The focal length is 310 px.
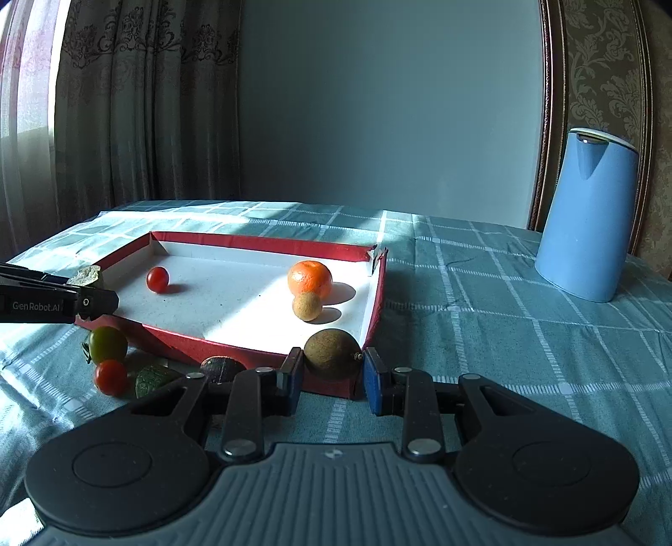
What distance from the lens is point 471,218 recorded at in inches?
40.00

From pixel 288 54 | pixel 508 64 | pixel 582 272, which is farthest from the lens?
pixel 288 54

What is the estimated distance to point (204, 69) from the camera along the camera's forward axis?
3.304ft

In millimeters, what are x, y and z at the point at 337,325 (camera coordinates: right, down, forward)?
(3, 39, 276)

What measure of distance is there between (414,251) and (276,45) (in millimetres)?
1194

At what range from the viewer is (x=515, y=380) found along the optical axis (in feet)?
0.684

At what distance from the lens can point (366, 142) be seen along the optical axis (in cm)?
108.4

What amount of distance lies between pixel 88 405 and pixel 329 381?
0.183 m

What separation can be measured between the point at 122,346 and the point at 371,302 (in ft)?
0.748

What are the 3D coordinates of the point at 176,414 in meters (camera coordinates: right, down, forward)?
(-0.038, 0.032, 0.064)

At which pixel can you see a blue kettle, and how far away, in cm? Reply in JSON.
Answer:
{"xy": [585, 214], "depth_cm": 31.1}

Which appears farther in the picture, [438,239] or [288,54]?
[288,54]

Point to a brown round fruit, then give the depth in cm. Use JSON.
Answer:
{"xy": [332, 352], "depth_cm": 13.7}

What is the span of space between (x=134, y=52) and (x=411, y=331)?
3.732 ft

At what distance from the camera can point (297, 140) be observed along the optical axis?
3.920ft

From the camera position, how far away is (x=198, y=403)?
0.074 meters

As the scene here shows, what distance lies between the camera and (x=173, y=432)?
56 mm

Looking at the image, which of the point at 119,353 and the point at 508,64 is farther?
the point at 508,64

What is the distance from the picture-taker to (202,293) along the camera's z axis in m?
0.311
